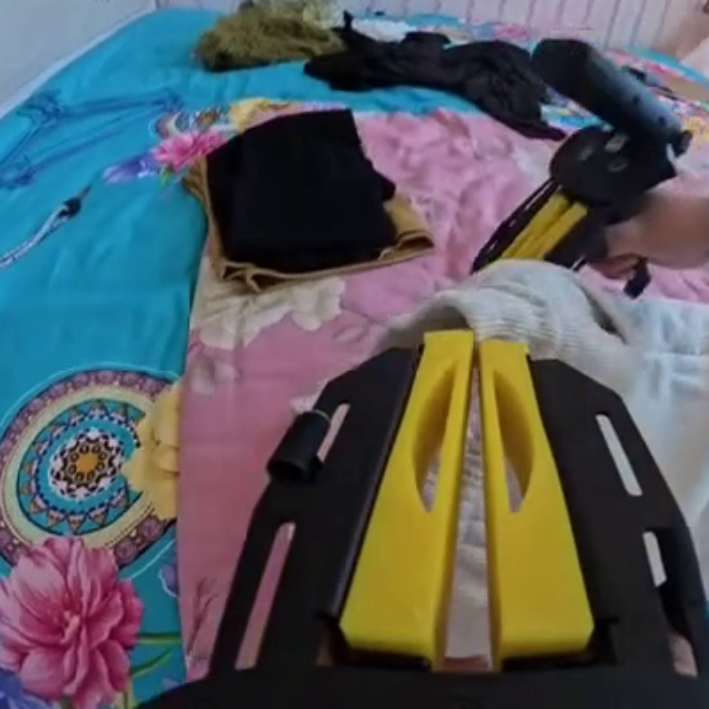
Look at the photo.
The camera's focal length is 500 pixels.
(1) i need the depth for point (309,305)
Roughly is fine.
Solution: 19 in.
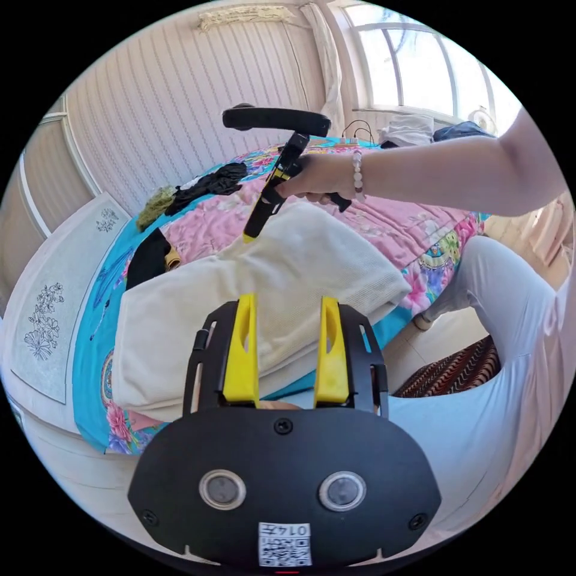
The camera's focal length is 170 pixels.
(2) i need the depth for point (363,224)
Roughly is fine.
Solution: 15 in.
